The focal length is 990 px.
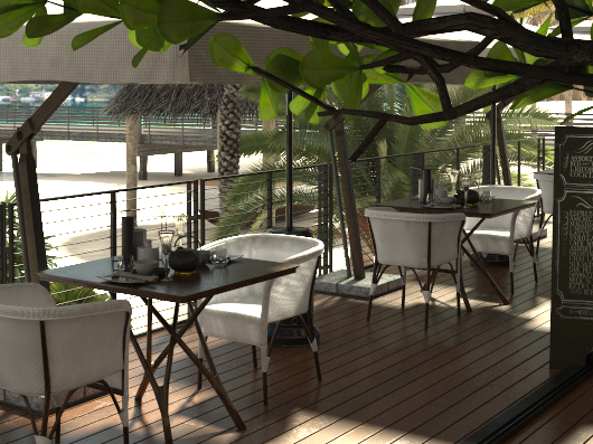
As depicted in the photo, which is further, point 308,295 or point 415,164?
point 415,164

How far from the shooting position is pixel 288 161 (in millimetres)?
6394

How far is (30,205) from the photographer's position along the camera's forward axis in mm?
5281

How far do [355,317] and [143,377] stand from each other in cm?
237

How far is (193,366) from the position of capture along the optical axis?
5917 mm

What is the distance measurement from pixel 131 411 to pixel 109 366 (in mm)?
931

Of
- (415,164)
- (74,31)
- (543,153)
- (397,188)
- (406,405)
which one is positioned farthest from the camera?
(397,188)

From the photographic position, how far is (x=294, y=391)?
5.48m

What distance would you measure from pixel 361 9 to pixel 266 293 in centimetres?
476

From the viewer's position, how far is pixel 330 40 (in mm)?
426

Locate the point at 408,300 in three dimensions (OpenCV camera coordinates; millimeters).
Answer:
(852, 589, 7803)

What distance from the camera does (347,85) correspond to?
46 centimetres

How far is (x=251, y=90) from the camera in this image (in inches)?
557

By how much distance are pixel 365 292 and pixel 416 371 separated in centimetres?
197

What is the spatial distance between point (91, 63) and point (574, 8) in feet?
9.98

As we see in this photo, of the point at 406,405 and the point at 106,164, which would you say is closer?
the point at 406,405

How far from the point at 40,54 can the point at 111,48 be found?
35cm

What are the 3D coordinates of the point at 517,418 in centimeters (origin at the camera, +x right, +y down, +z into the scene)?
(107, 95, 508)

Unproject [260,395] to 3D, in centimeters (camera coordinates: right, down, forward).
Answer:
(-20, 92, 540)

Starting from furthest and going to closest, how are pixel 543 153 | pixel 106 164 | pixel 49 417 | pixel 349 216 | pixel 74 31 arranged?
pixel 106 164 > pixel 543 153 > pixel 349 216 > pixel 49 417 > pixel 74 31

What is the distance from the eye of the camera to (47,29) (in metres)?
0.39

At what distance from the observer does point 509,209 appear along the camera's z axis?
7.38 m
